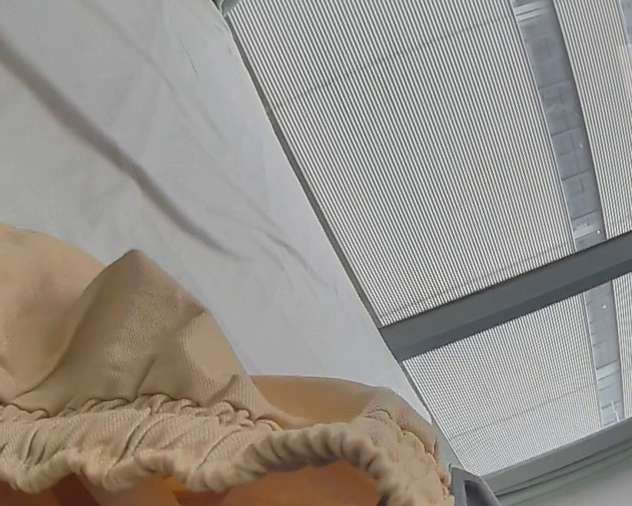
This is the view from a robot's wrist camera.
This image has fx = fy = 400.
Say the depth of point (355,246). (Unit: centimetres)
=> 138.7 cm
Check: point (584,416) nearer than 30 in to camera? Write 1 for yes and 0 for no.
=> 0
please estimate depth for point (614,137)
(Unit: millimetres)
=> 1104 mm
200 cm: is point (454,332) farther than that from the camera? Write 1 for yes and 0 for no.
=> 0
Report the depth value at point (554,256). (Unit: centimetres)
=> 133.4 cm
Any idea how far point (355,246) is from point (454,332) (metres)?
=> 0.486 m
